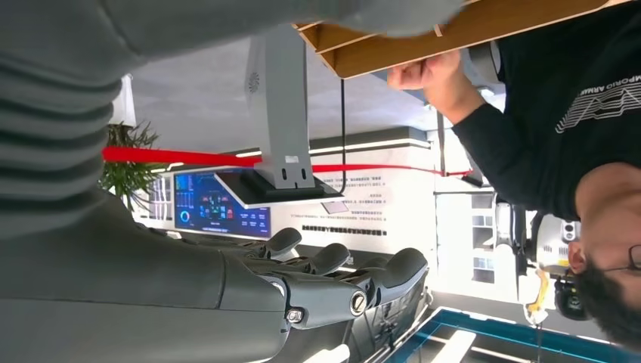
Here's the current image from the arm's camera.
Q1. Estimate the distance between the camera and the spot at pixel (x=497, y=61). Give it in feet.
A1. Approx. 2.9 ft

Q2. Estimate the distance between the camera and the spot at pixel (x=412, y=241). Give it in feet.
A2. Approx. 18.3 ft

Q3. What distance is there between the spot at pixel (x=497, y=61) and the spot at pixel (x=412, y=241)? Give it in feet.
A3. Approx. 16.4 ft

